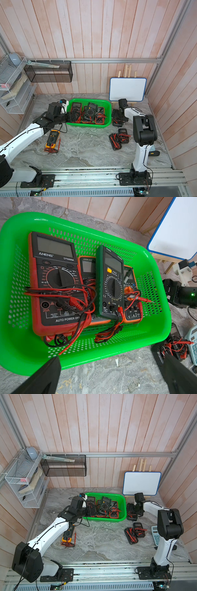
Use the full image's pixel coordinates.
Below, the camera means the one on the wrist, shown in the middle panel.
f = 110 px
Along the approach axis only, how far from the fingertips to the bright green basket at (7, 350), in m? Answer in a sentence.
The along-axis distance from the fingertips to the bright green basket at (7, 350) works out to 0.034 m.
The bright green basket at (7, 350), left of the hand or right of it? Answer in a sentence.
With respect to the fingers, the bright green basket at (7, 350) is located on the left.
